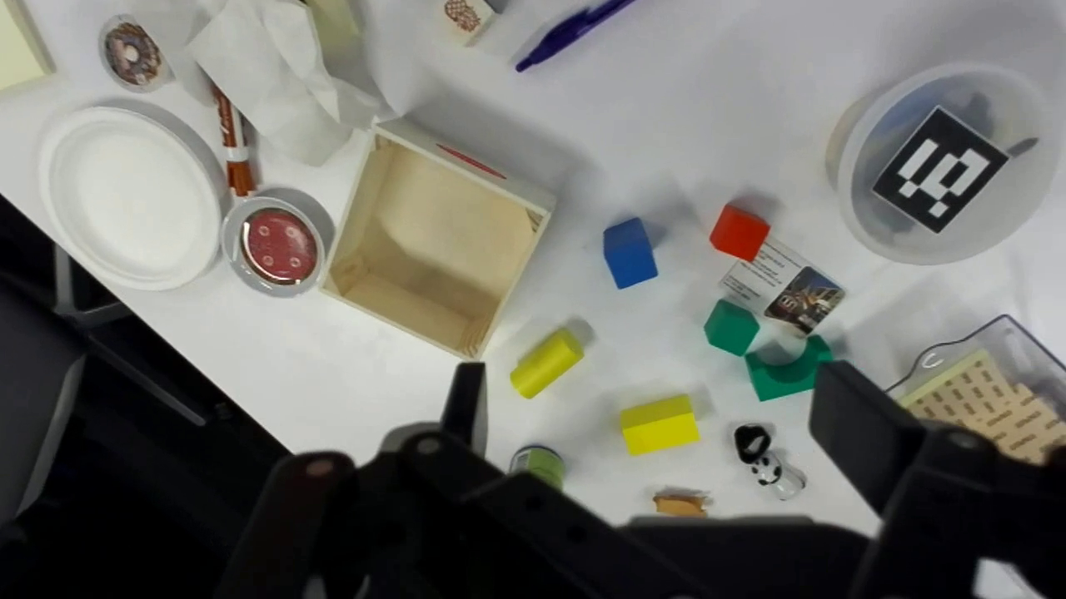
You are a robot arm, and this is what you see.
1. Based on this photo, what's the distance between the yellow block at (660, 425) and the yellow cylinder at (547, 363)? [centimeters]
approx. 10.7 cm
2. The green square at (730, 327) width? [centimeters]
approx. 3.6 cm
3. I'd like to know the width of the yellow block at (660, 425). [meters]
approx. 0.040 m
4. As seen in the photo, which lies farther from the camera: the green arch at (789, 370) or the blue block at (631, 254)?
the green arch
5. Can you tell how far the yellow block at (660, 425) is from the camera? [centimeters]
approx. 50.3 cm
